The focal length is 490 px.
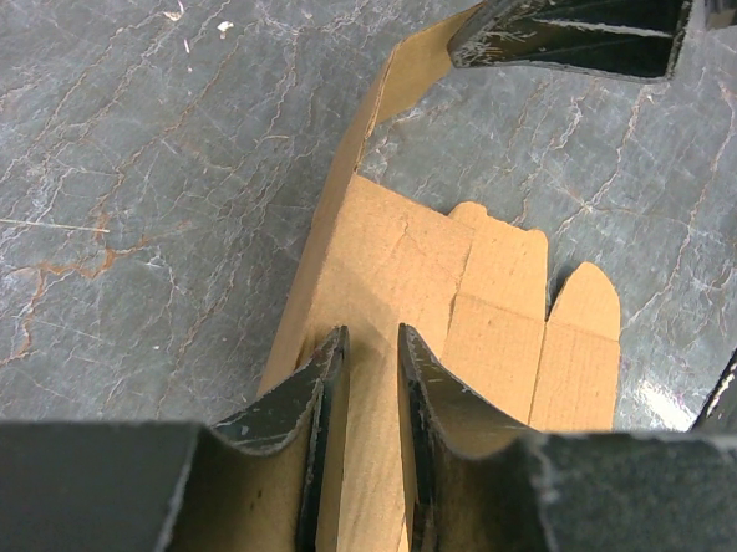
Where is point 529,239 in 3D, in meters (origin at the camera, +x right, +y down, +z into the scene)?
(0.091, -0.021, 0.274)

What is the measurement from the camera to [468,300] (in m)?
0.26

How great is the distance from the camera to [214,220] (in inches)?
9.27

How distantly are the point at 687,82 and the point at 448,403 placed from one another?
36.8 centimetres

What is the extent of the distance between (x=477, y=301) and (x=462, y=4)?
0.19 meters

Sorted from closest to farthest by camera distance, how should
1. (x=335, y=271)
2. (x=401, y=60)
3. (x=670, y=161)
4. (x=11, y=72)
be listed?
(x=335, y=271)
(x=401, y=60)
(x=11, y=72)
(x=670, y=161)

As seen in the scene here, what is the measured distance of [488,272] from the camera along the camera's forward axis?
263 millimetres

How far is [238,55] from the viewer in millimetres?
254

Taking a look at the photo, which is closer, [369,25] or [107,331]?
[107,331]

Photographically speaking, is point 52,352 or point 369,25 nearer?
point 52,352

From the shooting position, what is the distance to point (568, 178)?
0.972 feet

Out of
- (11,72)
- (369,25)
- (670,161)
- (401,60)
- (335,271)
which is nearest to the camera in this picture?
(335,271)

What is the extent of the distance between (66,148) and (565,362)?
274 millimetres

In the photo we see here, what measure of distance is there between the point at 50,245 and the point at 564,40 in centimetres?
22.6

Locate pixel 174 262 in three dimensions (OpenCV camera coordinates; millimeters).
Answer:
(-89, -6, 227)

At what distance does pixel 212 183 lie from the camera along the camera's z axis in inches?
9.38

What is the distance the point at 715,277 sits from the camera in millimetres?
315

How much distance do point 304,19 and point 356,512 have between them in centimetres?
24.7

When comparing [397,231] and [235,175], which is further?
[235,175]

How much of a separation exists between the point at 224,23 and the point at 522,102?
177mm

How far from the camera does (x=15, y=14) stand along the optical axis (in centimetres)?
22.8

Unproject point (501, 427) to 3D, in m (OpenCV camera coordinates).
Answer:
(0.021, 0.024, 0.076)

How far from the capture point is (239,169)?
24.3 cm
